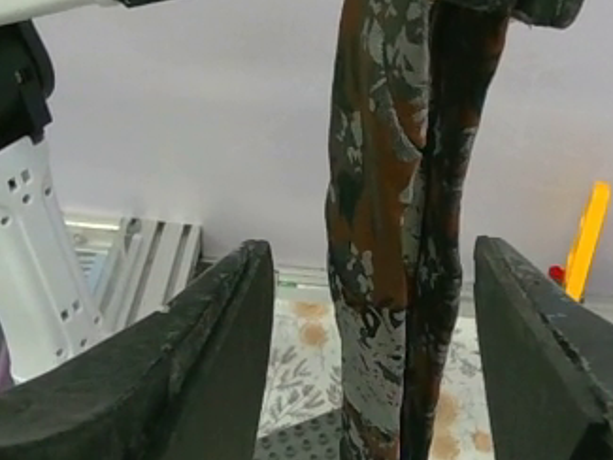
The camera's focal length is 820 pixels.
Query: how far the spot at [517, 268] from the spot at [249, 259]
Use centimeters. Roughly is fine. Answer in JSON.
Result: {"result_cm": 4}
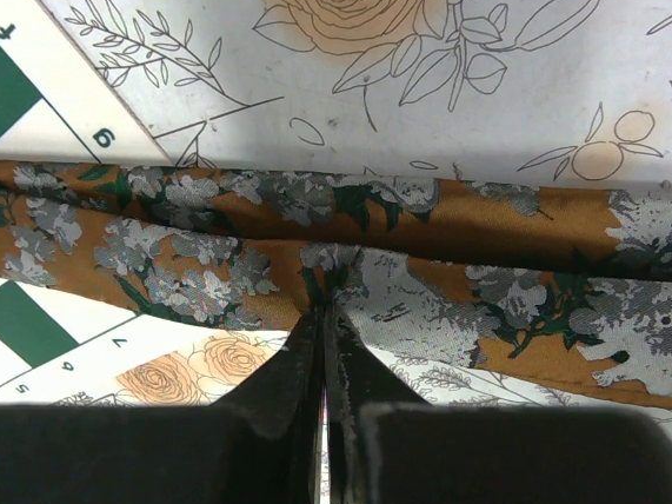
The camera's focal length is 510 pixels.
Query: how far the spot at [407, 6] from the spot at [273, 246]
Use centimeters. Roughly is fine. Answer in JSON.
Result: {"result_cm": 7}
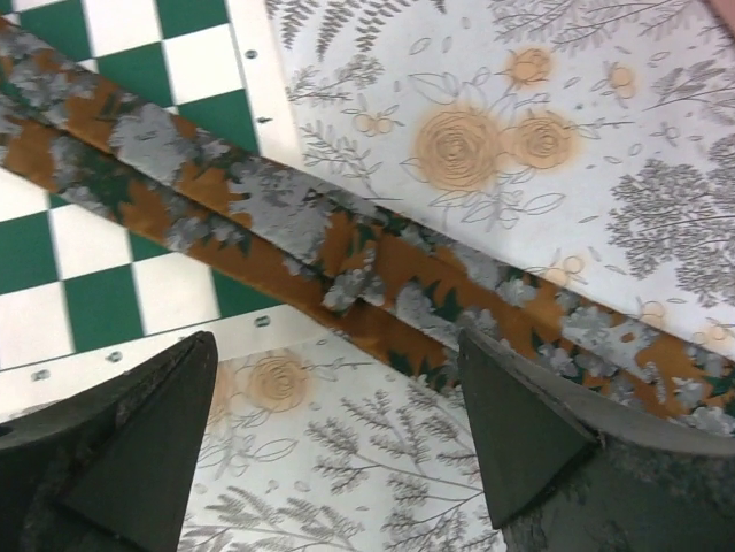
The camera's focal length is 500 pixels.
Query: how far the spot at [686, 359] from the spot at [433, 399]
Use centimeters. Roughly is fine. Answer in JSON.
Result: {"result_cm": 11}
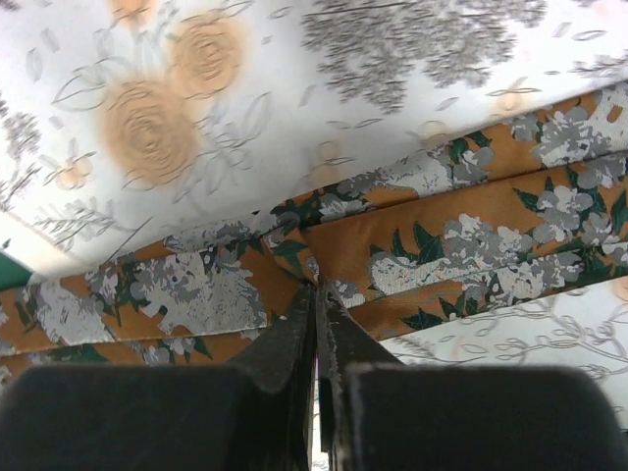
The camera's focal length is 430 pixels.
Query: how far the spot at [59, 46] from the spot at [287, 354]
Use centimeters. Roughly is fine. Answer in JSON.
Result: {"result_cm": 17}
